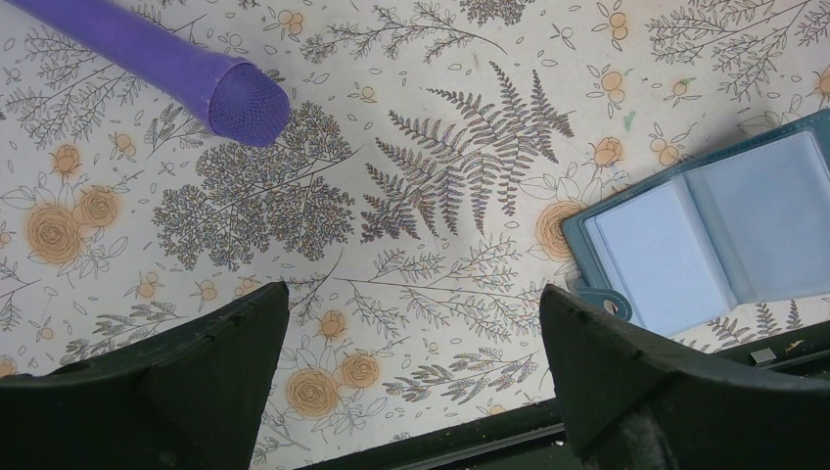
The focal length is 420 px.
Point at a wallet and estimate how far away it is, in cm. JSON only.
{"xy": [704, 242], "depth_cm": 26.5}
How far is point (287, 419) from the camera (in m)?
0.313
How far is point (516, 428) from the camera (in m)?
0.306
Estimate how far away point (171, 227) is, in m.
0.297
